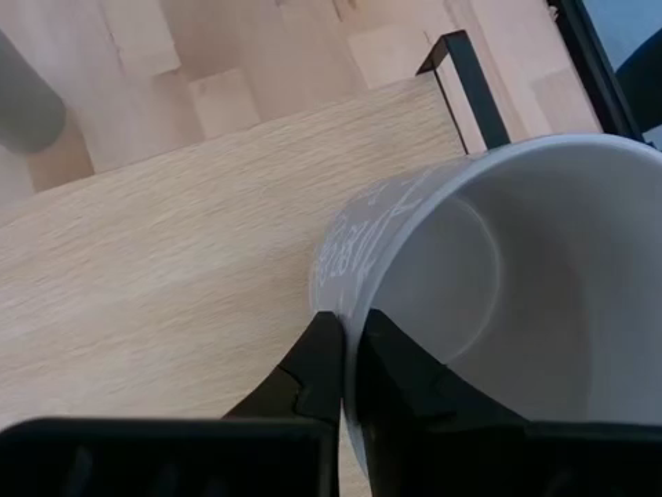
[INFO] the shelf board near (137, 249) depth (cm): 20.5
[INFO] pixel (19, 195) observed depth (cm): 33.7
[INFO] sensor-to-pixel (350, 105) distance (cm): 22.5
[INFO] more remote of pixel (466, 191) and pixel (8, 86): pixel (8, 86)
